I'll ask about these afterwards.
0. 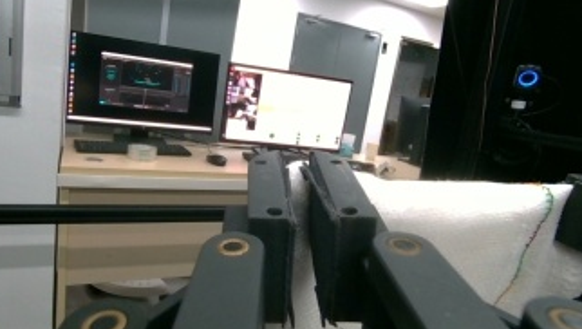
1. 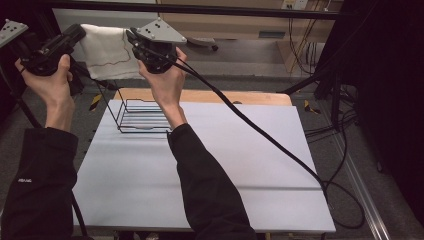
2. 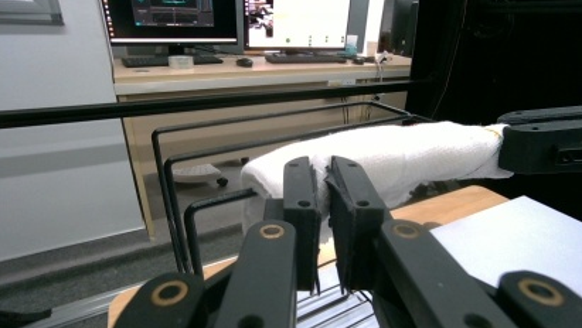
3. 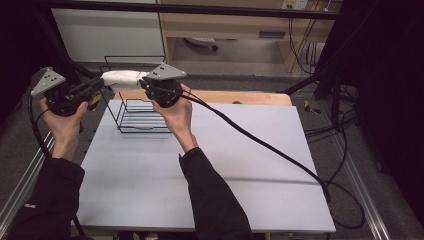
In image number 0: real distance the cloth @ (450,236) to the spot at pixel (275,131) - 1.71 meters
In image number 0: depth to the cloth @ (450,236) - 0.15 meters
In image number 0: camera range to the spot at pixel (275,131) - 1.84 meters
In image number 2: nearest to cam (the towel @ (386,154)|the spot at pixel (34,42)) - The towel @ (386,154)
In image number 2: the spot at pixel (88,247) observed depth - 1.27 meters
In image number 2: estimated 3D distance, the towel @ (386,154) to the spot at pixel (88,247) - 1.50 meters
